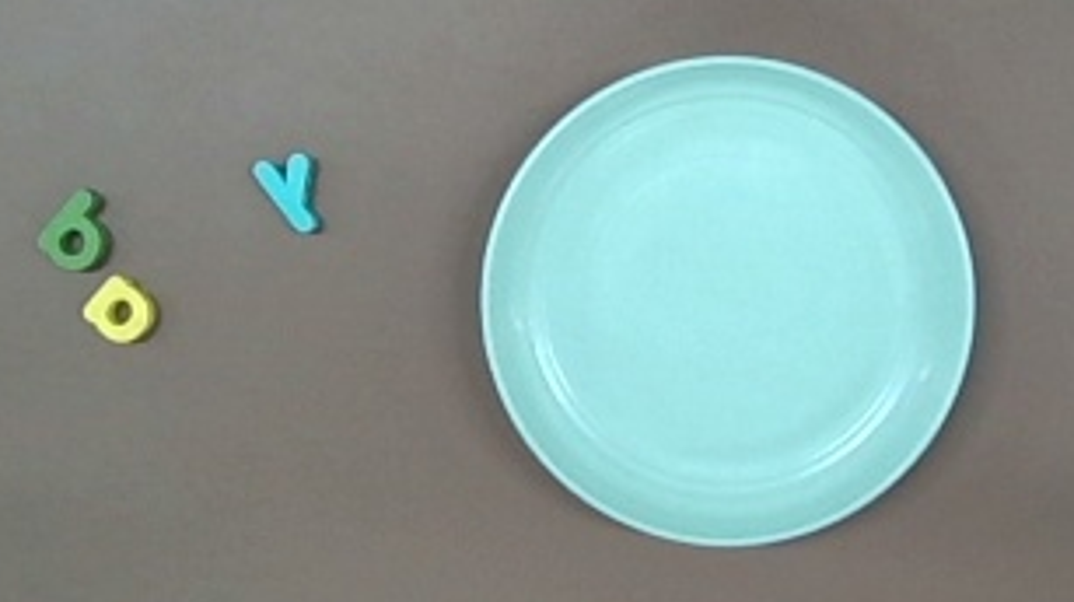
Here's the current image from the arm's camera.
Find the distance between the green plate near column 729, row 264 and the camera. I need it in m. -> 0.565 metres
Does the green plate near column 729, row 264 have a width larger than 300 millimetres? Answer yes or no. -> no
